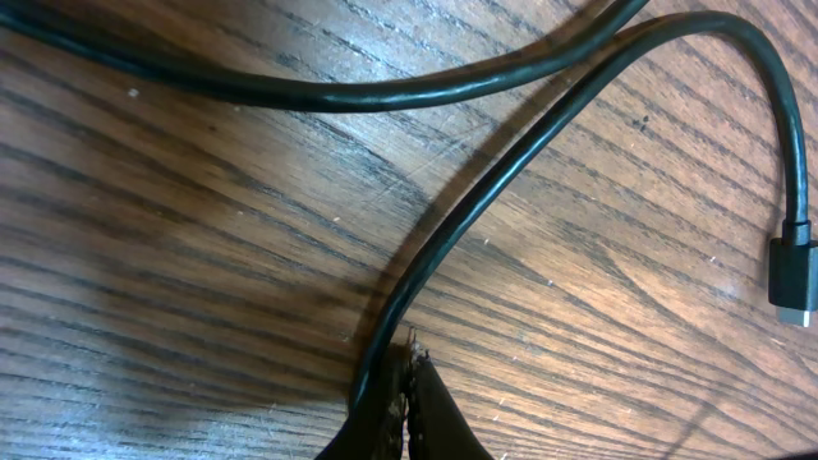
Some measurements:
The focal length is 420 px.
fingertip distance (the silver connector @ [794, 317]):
14.0 centimetres
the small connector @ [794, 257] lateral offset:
12.4 centimetres to the right
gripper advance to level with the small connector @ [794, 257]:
4.5 centimetres
